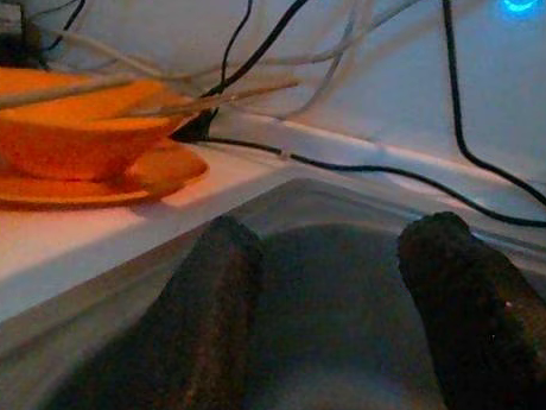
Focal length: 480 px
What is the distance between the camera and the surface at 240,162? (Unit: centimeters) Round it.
47 centimeters
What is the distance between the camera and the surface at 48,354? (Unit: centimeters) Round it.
20 centimeters
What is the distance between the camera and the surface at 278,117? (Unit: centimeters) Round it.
51 centimeters
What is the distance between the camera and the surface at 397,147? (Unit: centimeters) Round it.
46 centimeters
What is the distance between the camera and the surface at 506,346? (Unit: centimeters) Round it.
6 centimeters
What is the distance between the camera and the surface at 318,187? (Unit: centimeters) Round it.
43 centimeters
